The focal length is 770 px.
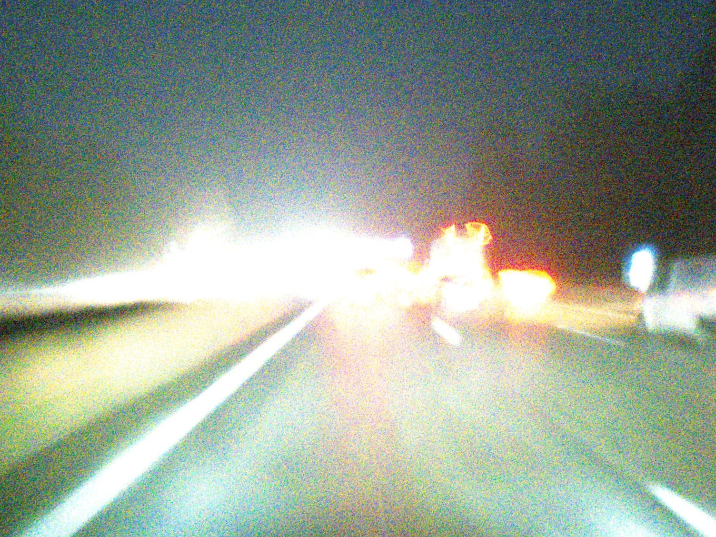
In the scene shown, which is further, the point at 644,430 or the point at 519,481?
the point at 644,430

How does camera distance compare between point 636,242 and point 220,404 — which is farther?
point 636,242

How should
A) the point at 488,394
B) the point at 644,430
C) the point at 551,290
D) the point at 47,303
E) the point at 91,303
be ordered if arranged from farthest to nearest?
1. the point at 551,290
2. the point at 91,303
3. the point at 47,303
4. the point at 488,394
5. the point at 644,430

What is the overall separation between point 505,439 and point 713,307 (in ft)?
32.1

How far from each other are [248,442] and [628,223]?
36456 millimetres

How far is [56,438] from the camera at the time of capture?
6.75 metres

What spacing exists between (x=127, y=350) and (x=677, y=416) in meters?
6.43

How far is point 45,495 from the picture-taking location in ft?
17.6

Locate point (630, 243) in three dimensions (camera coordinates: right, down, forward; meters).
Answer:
(14.28, -1.28, 39.81)

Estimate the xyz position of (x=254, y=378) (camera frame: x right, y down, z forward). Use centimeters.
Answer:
(-145, 147, 1085)

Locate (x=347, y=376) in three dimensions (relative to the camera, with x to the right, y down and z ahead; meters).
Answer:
(-0.14, 1.49, 11.10)

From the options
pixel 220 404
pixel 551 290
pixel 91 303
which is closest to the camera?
pixel 220 404

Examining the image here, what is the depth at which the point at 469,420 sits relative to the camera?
7.86 m

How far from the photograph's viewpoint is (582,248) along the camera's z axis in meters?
40.5

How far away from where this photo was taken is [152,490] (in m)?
5.37

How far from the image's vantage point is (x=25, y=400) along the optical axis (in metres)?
6.59

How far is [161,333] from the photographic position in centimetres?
1108

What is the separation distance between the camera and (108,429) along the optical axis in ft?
24.8

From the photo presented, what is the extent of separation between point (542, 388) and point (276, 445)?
457 cm

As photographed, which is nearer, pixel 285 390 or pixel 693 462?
pixel 693 462

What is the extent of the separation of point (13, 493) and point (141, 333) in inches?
191

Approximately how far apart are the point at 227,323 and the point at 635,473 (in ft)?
37.8

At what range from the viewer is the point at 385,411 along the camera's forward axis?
331 inches
